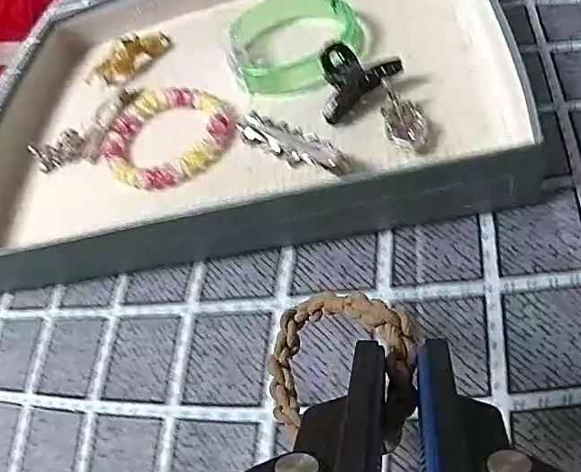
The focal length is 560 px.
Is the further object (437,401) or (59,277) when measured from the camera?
(59,277)

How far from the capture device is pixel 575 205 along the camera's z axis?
0.620 feet

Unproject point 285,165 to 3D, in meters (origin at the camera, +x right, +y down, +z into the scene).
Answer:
(-0.002, -0.031, 0.244)

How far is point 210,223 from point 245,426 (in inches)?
2.93

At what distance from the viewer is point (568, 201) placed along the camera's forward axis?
0.627 feet

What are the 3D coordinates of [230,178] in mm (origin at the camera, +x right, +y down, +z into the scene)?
(-27, -26, 250)

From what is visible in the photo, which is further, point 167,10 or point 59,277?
point 167,10

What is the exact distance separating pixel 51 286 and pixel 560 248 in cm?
22.7

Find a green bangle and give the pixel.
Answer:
(293, 46)

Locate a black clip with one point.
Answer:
(356, 78)

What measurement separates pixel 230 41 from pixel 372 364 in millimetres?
229

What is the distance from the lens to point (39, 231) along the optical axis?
27.9cm

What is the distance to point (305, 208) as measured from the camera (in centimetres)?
19.9

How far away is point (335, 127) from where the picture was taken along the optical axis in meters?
0.247

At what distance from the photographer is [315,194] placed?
0.192m

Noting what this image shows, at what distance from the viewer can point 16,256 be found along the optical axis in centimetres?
23.1

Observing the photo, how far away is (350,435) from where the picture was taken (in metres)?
0.085

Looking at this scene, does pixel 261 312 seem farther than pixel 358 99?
No

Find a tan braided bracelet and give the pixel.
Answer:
(319, 325)

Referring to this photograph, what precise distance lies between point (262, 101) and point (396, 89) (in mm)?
67
